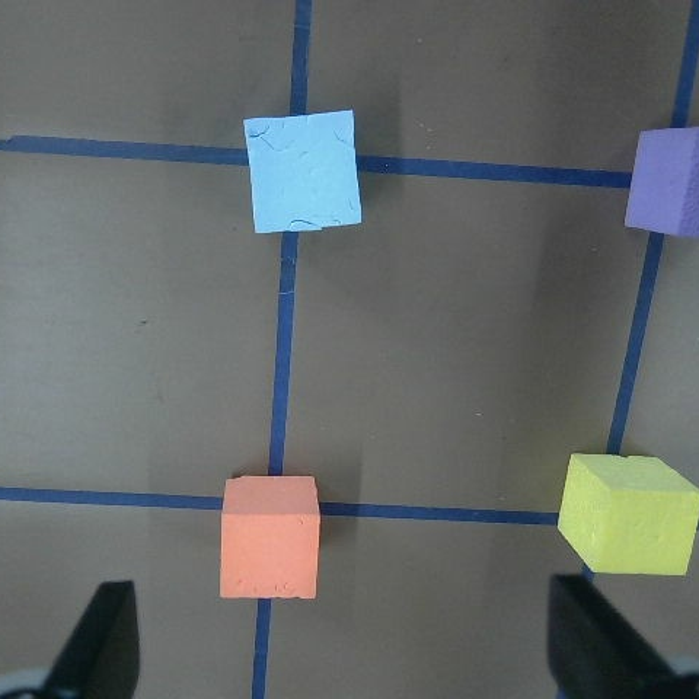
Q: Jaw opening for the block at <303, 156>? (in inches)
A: 2.2 inches
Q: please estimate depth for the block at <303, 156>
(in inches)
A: 14.3 inches
